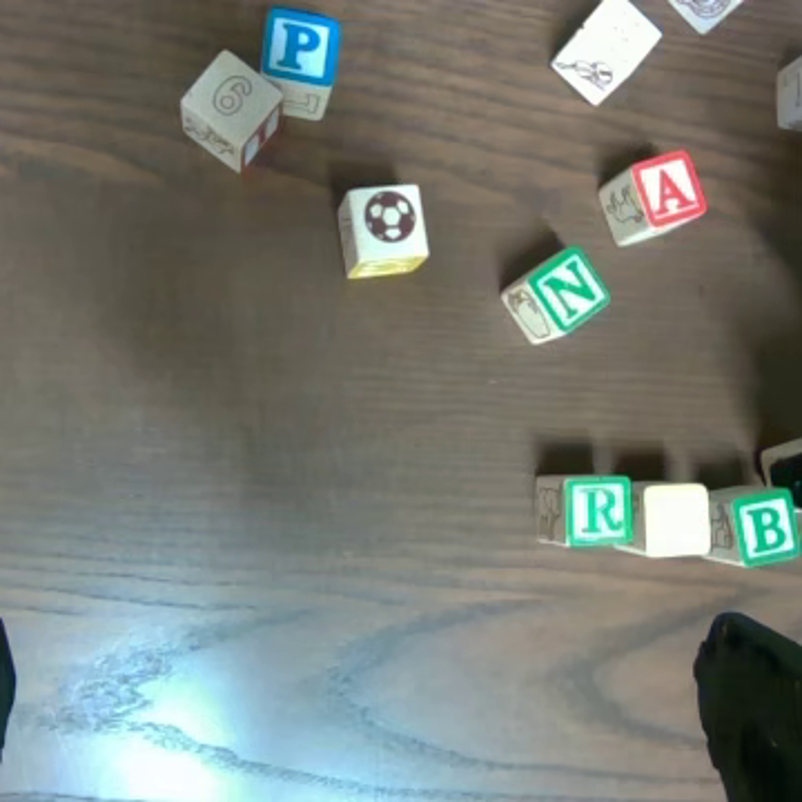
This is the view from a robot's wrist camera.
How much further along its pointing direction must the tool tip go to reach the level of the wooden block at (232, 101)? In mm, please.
about 242 mm
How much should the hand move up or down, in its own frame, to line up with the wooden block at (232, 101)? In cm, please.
up: 5.3 cm
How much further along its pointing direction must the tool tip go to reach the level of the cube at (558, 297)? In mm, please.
about 223 mm
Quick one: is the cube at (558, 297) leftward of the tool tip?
no
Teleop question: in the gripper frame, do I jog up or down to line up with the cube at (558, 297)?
down
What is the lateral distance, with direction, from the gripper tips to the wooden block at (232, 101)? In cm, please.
left: 4.6 cm
